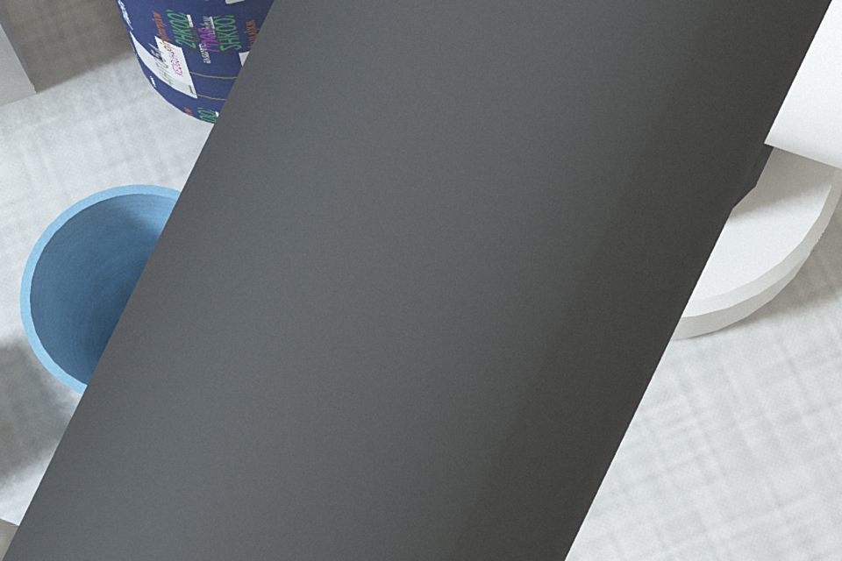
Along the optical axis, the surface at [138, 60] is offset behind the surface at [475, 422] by 408 mm.
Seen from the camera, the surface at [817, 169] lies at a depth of 610 mm.
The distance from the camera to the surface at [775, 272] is 600 mm.
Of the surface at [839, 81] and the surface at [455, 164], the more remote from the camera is the surface at [839, 81].
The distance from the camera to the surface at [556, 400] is 249 mm.
